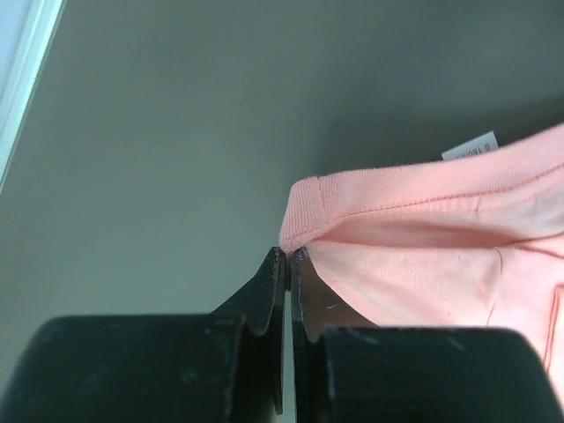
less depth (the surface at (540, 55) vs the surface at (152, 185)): the surface at (540, 55)
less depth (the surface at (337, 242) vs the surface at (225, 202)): the surface at (337, 242)
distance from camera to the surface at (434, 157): 0.173 m
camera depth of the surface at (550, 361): 0.177 m
